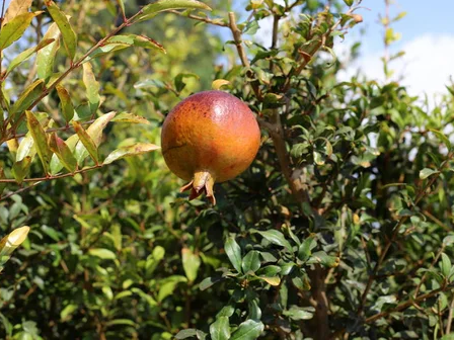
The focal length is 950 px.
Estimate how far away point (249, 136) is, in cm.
73.9
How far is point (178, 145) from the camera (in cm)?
73.4
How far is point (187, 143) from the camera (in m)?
0.73
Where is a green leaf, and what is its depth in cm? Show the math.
Location: (168, 7)
Edge pixels: (133, 20), (209, 6)
Apparent size = √((209 - 133)² + (20 - 6)²) = 77 px
Actual size ≈ 5.8 cm
Distance = focal length × actual size / apparent size = 950 × 5.8 / 77 = 71.6 cm
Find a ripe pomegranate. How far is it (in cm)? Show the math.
Location: (209, 140)
Edge pixels: (180, 190), (235, 97)
Apparent size = √((235 - 180)² + (190 - 97)²) = 108 px
Actual size ≈ 8.3 cm
Distance = focal length × actual size / apparent size = 950 × 8.3 / 108 = 73.0 cm
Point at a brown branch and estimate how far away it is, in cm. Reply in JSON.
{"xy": [42, 178], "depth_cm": 71.9}
